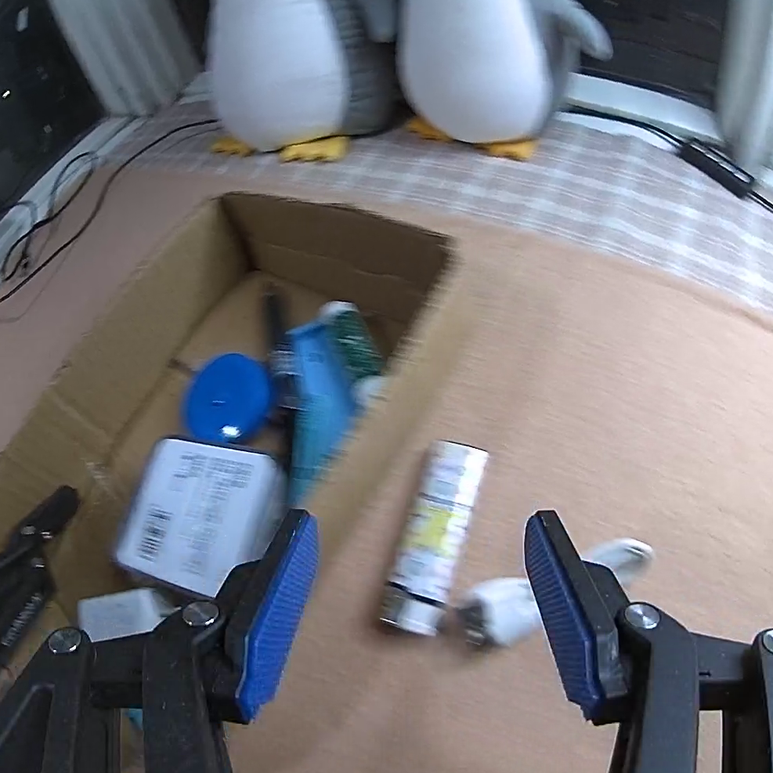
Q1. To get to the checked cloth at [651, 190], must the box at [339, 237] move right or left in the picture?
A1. right

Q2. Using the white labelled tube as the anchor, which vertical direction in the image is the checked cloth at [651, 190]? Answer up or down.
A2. up

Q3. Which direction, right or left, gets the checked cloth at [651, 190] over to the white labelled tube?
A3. left

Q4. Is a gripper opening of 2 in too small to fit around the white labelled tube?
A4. no

